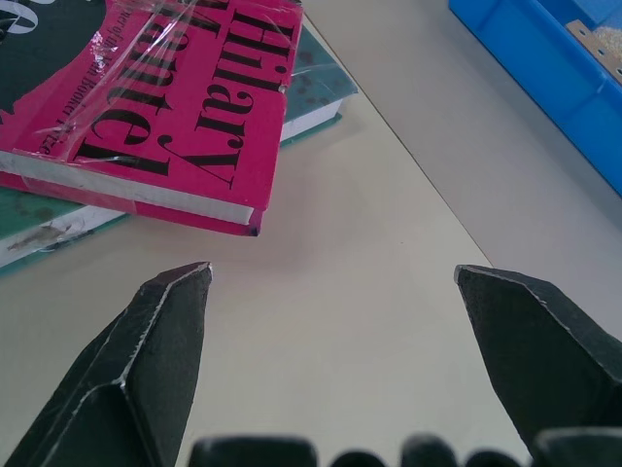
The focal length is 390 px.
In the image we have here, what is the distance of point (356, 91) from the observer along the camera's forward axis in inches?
9.97

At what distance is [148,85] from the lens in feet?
0.598

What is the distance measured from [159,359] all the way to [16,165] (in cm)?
14.1

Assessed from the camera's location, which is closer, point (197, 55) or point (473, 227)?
point (197, 55)

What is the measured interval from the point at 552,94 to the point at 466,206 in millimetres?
139

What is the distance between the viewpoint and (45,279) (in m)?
0.184

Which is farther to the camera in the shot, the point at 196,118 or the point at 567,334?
the point at 196,118

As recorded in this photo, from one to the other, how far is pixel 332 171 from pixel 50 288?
17.3 centimetres

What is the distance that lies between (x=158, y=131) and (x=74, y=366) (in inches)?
5.29

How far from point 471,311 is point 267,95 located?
0.495 feet

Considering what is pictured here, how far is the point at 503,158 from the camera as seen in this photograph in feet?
1.024

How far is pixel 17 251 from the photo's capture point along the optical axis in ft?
0.573

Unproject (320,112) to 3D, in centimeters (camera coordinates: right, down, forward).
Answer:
(0.9, -7.8, 24.7)

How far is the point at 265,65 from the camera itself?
0.208m

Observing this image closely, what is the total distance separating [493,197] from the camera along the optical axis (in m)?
0.291

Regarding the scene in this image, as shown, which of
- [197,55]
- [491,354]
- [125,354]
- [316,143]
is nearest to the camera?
[125,354]

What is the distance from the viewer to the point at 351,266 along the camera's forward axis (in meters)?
0.231

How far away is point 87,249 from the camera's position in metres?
0.194

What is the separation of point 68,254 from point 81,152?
60mm

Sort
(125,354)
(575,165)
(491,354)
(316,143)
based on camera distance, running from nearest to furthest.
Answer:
(125,354)
(491,354)
(316,143)
(575,165)

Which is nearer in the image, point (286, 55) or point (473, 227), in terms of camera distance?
point (286, 55)

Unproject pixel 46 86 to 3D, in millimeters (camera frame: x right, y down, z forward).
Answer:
(-115, -65, 168)

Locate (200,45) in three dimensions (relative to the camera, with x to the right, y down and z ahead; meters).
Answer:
(-0.056, -0.099, 0.201)
